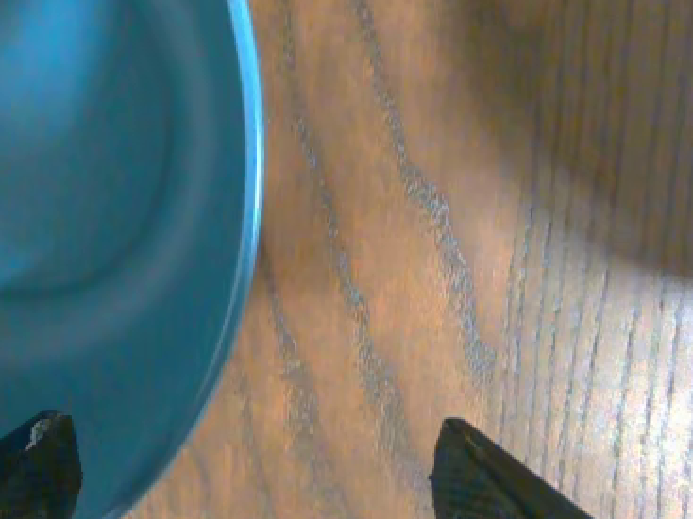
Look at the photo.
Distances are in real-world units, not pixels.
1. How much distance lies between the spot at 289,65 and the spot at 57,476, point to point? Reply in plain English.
Looks like 9.6 centimetres.
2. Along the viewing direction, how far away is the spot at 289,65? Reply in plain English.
It's about 13.7 centimetres away.
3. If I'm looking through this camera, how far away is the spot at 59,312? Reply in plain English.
Looks like 15.2 centimetres.
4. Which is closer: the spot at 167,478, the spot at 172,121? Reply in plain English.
The spot at 172,121 is closer.
